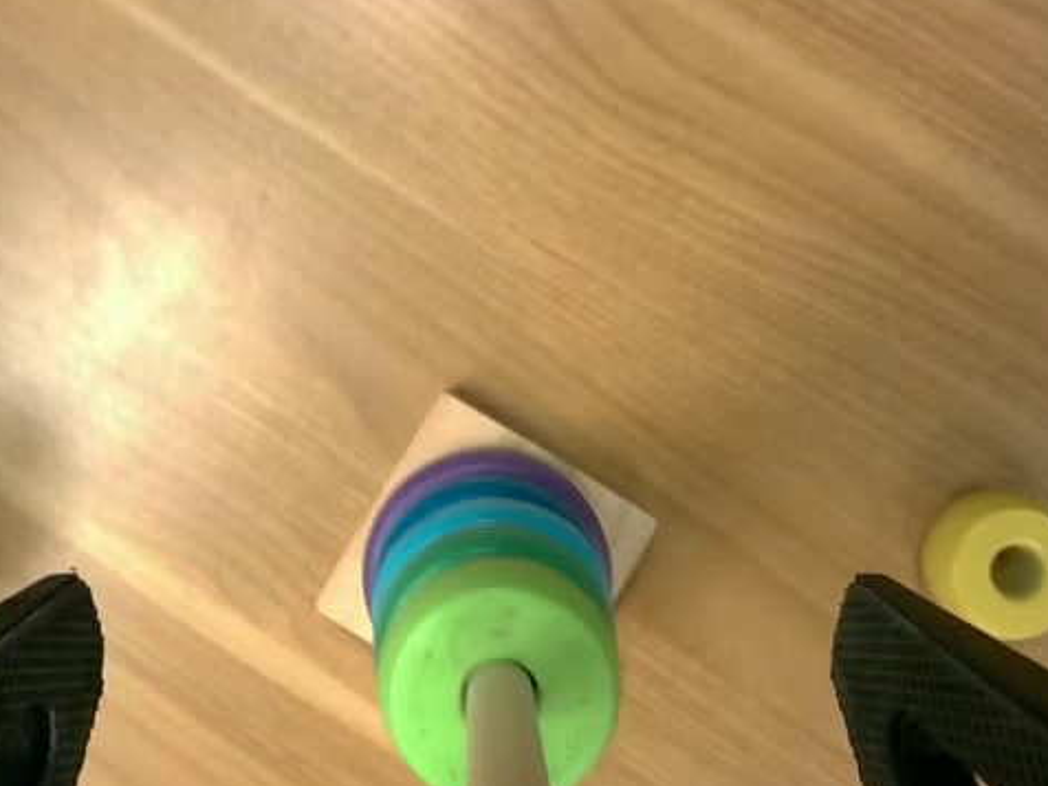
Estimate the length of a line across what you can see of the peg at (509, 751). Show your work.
Real span ≈ 1.2 cm
Endpoints: (470, 758), (540, 746)
Span in the image = √((540 − 470)² + (758 − 746)²) = 71 px
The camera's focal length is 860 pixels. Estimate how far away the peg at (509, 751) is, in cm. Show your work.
Distance = focal length × real span / span in the image = 860 × 1.2 / 71 = 14.5 cm
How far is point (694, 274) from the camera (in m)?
0.30
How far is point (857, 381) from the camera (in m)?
0.30
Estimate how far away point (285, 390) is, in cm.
30.0
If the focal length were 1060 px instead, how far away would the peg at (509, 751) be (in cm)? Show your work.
Distance = focal length × real span / span in the image = 1060 × 1.2 / 71 = 17.9 cm
